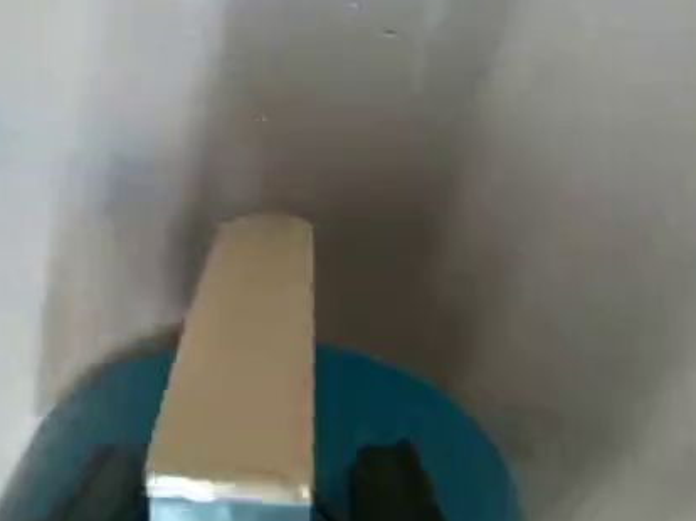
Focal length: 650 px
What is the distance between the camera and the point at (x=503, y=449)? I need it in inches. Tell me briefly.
That's 11.6 in.
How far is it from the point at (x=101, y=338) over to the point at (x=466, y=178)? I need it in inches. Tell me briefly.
About 6.1 in, straight-line.
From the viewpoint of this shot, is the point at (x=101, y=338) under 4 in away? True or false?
false
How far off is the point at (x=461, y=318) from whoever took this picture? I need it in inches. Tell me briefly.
About 10.2 in from the camera.
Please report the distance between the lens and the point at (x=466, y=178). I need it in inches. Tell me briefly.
Maybe 9.1 in.
